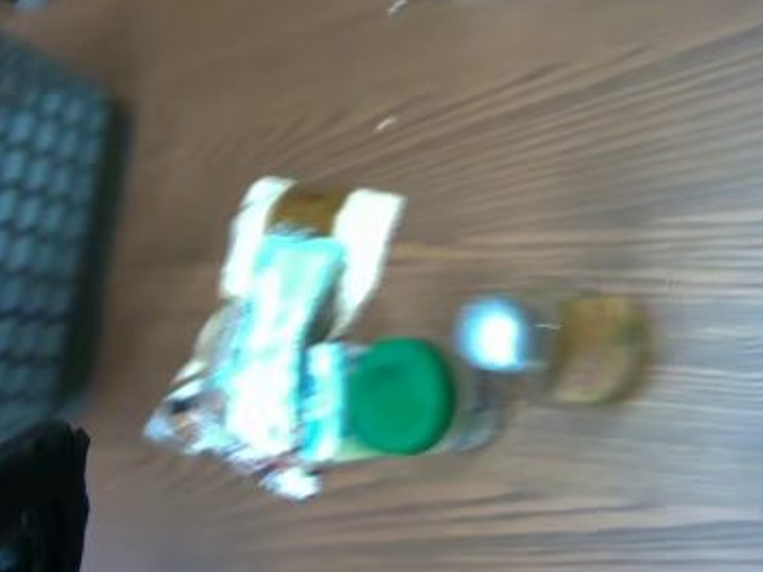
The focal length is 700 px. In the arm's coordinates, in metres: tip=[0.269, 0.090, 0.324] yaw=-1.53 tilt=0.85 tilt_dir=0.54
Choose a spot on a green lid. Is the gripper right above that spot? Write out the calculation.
Green lid: pixel (400, 385)
Where the gripper would land: (748, 425)
Offset right in the picture: about -0.172 m
Offset up in the picture: about 0.021 m
Picture right, in the arm's axes = (cos(yaw), sin(yaw)) = (cos(-1.53), sin(-1.53)) = (0.041, -0.999)
Picture up, in the arm's axes = (-sin(yaw), cos(yaw)) = (0.999, 0.041)
Move = offset right * picture right + offset up * picture up = -0.172 * (0.041, -0.999) + 0.021 * (0.999, 0.041) = (0.014, 0.173) m
New position = tip + move = (0.269, 0.090) + (0.014, 0.173) = (0.283, 0.263) m
Distance to move = sqrt(0.014^2 + 0.173^2) = 0.174 m
Lined up (within 0.02 m)? 0.174 >= 0.02, so no
